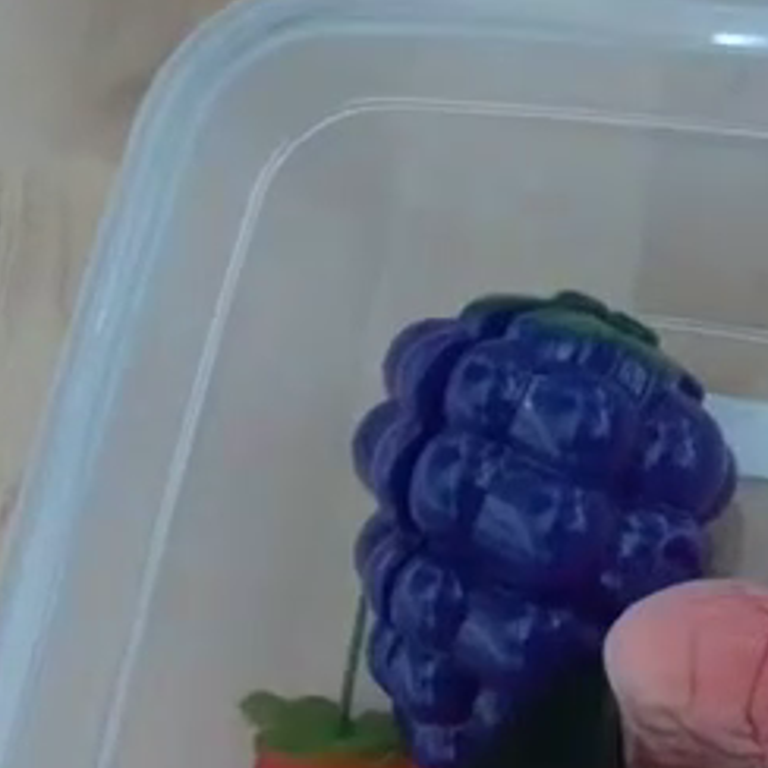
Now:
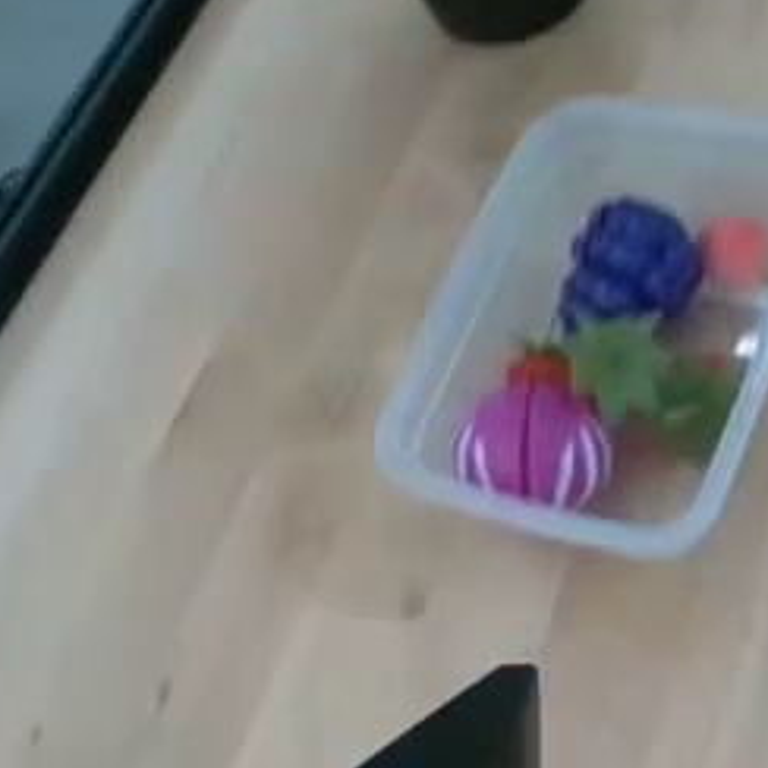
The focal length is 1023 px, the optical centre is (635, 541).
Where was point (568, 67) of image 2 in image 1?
out of view
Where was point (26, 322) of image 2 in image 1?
out of view
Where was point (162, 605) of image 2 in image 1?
out of view
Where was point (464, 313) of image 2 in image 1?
[70, 726]
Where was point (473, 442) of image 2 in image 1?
out of view
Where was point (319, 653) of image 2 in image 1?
out of view
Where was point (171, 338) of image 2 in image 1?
out of view
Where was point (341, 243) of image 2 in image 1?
out of view
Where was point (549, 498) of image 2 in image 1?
out of view
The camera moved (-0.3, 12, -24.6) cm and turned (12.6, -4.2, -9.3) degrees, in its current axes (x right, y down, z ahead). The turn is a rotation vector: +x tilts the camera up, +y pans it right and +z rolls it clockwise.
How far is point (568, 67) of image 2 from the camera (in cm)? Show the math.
Match in image 1: out of view, so can't triangulate
Estimated depth ≈ 47.4 cm
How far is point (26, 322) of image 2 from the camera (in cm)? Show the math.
Match in image 1: out of view, so can't triangulate
Estimated depth ≈ 46.5 cm
